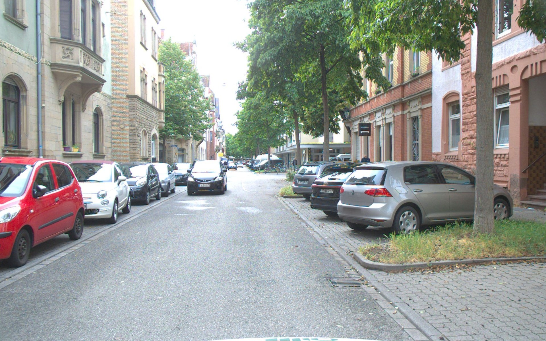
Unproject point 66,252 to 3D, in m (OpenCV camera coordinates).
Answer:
(-3.58, 1.37, 7.78)

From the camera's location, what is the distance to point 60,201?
7982 millimetres

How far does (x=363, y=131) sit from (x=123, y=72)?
50.9 feet

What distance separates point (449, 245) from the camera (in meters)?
7.07

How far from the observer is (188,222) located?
11647mm

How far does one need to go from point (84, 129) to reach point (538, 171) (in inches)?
653

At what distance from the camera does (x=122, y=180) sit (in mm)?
12097

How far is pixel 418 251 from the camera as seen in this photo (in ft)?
23.0

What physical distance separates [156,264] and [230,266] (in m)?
1.11

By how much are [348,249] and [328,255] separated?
650 mm

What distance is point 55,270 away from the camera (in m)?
6.57

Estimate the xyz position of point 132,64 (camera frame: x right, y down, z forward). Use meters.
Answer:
(-9.12, -6.20, 29.01)

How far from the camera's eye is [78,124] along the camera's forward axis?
18.4 metres

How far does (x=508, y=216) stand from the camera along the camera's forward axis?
10047mm

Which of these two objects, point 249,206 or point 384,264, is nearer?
point 384,264

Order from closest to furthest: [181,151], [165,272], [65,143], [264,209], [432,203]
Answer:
[165,272] < [432,203] < [264,209] < [65,143] < [181,151]

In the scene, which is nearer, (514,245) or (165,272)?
(165,272)

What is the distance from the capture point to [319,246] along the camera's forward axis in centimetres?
844

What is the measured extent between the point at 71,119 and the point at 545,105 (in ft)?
53.3

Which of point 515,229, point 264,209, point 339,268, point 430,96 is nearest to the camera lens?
point 339,268

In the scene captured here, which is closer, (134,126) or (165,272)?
(165,272)

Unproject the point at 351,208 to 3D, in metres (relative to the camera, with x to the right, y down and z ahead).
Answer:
(1.52, 0.79, 9.41)

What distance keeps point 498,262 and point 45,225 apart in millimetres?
6978
